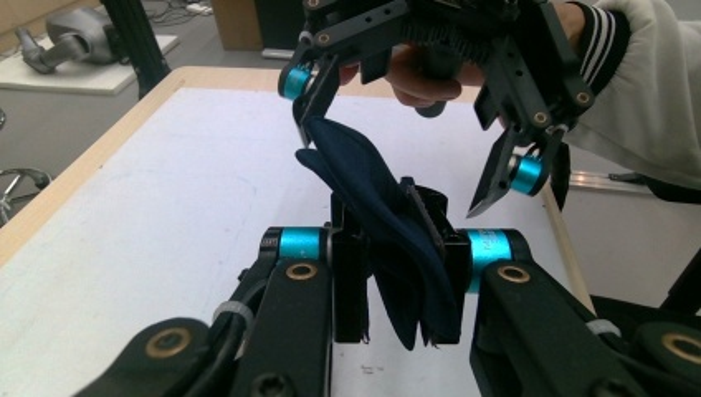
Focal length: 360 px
**Question:** I want to know how far pixel <27, 186> is from the camera. I need it in inches.
**Answer:** about 48.5 in

**Question:** Relative to the camera, is pixel <43, 214> farther off than pixel <548, 123>? (Y/N)
**Answer:** Y

**Question:** Camera distance of pixel <541, 306>, in inches?
**Answer:** about 2.5 in

**Question:** Is the distance from the camera to pixel <344, 260> greater than the distance to pixel <131, 38>? (Y/N)
**Answer:** N

**Question:** How far is pixel <685, 62> from where the picture was taken, in inches?
**Answer:** about 9.4 in

**Question:** From pixel <131, 38>, how far is pixel <43, 214>, in inches?
**Answer:** about 39.1 in

**Question:** Could you tell me how far apart pixel <548, 123> and pixel <685, 62> really are, in inches?
**Answer:** about 6.9 in

